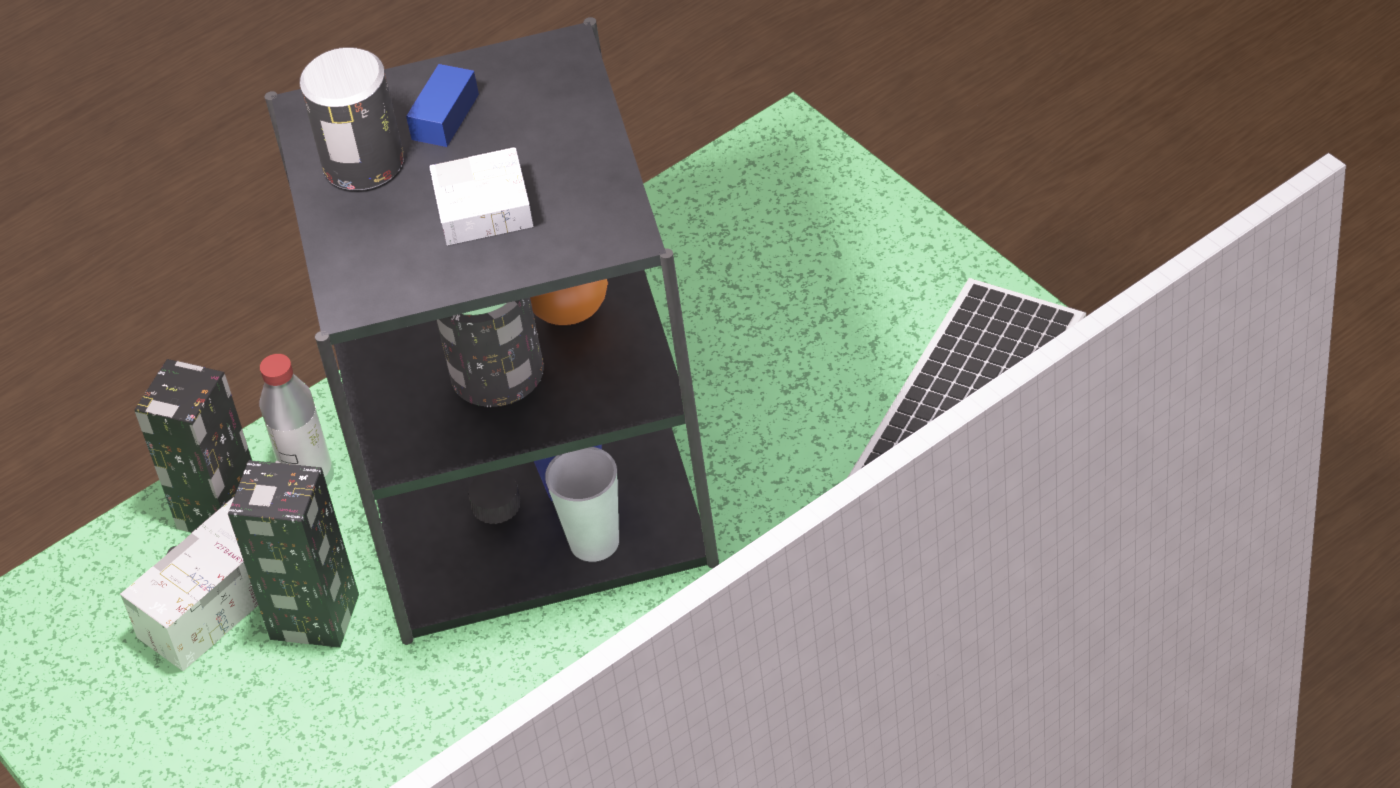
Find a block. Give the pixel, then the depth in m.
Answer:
(442,105), 2.689 m

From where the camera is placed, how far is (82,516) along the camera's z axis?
4.270m

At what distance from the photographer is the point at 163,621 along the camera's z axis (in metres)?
2.828

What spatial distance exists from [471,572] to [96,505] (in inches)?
59.80

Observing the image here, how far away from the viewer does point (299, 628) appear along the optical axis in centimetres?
286.4

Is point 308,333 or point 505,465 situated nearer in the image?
point 505,465

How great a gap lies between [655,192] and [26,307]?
5.377 feet

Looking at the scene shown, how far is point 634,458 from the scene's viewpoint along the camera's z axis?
2.981m

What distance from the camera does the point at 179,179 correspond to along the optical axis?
185.76 inches

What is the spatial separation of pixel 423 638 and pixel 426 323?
0.993 feet

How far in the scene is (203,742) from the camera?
9.241 ft

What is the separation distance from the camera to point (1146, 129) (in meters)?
4.582

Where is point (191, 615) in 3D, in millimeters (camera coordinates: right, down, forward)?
(-482, 210, 2843)

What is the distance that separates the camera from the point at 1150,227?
444.4cm

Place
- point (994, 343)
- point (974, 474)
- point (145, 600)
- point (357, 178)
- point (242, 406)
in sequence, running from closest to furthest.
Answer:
1. point (974, 474)
2. point (357, 178)
3. point (145, 600)
4. point (994, 343)
5. point (242, 406)

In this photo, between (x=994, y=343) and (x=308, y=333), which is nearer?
(x=994, y=343)

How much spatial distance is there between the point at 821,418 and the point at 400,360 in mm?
452

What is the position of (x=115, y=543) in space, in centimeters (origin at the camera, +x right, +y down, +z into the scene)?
(-58.3, 14.9, 299.1)
